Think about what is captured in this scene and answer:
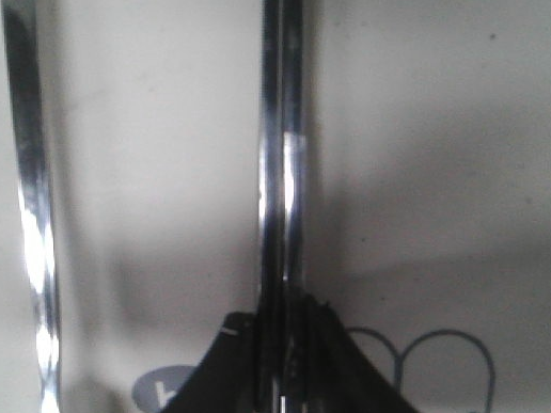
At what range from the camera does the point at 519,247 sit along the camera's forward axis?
120 millimetres

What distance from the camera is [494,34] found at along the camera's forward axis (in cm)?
11.0

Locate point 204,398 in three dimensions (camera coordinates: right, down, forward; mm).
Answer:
(-11, 29, 79)

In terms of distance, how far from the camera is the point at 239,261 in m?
0.124

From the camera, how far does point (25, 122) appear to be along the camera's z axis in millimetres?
116

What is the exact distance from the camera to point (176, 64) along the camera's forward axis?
11.4cm

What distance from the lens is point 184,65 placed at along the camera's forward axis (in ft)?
0.375

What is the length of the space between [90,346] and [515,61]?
0.117 meters

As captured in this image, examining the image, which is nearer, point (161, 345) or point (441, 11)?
point (441, 11)

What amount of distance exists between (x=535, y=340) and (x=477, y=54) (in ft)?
0.222

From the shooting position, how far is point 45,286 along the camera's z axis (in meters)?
0.126

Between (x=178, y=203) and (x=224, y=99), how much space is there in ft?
0.085

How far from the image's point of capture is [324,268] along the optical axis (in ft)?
0.406

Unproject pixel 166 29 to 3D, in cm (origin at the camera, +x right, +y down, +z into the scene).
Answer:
(-2.3, -3.8, 11.3)

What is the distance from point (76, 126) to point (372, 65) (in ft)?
0.218

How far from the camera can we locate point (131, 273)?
0.126m

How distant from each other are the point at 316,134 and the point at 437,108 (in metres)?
0.026

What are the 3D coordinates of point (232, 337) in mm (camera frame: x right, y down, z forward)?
(-8, 25, 99)

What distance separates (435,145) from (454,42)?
0.071 feet
